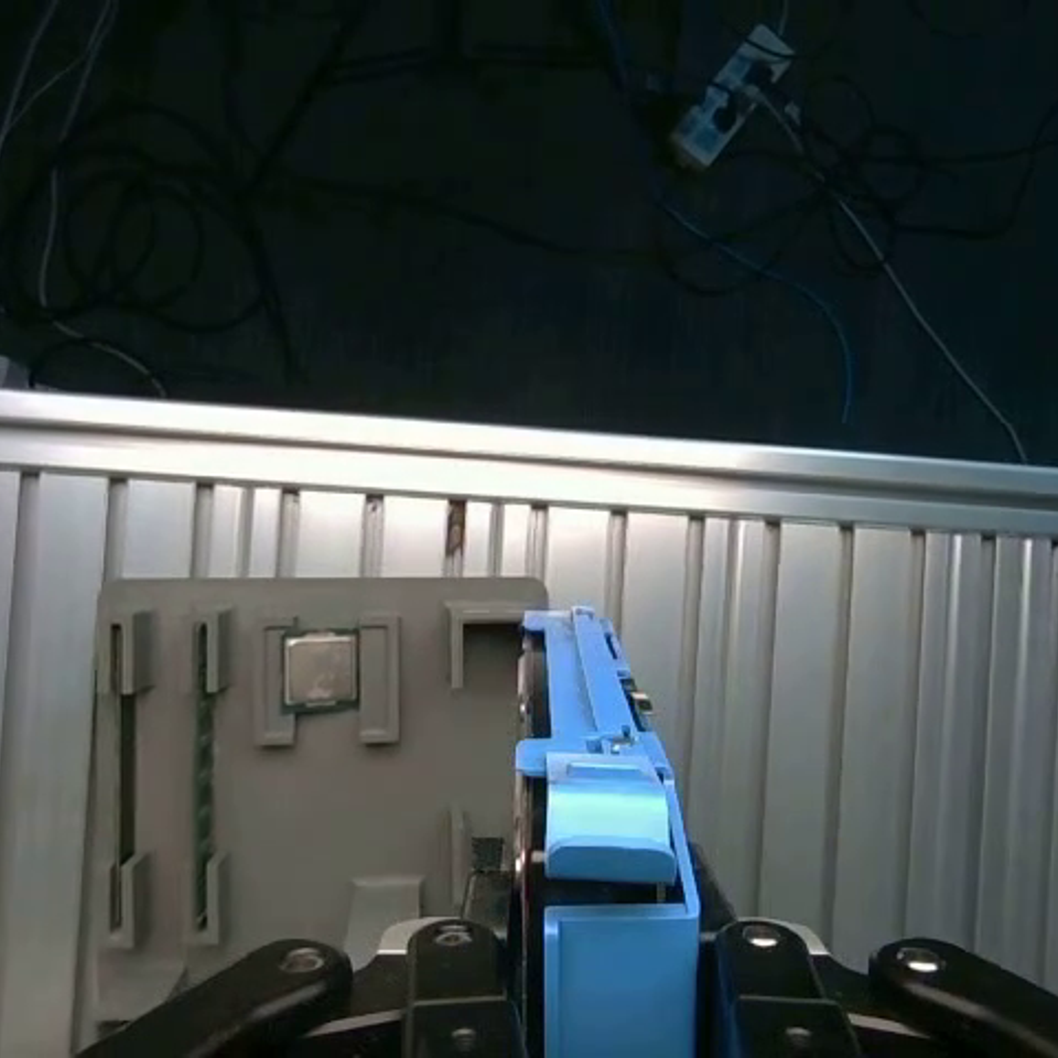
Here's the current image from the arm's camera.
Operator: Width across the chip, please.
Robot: about 0.034 meters
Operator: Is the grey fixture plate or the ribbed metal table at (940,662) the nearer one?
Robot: the grey fixture plate
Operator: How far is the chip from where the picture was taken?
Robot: about 0.401 meters
